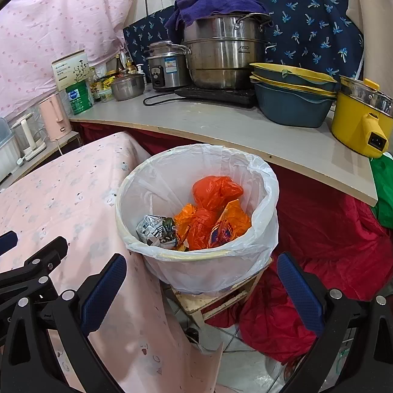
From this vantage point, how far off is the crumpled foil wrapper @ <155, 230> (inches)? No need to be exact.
12 inches
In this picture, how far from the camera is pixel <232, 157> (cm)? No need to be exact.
35 centimetres
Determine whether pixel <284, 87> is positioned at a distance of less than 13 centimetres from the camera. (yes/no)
no
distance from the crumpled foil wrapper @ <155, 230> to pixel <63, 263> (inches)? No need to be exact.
6 inches
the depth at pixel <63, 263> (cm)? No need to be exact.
21 centimetres
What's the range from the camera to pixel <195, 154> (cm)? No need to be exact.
37 centimetres
